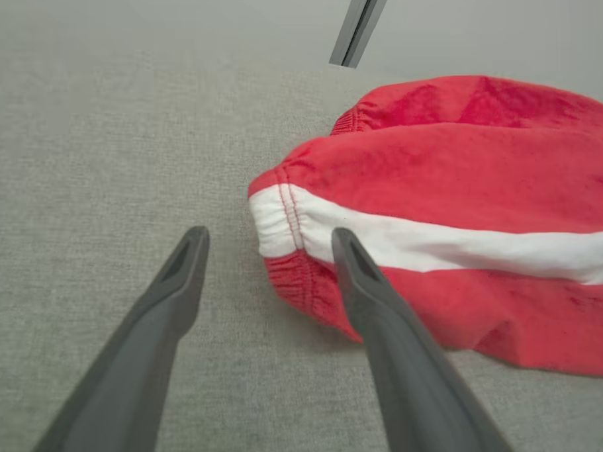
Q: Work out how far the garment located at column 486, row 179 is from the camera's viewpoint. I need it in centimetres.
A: roughly 19.3 centimetres
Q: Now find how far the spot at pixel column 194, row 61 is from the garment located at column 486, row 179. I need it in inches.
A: roughly 10.4 inches
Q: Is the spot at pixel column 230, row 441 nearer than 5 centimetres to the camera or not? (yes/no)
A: no
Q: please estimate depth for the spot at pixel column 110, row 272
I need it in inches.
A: roughly 5.8 inches
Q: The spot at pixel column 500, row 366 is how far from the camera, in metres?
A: roughly 0.183 metres
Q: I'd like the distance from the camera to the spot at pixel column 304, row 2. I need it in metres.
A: roughly 0.573 metres
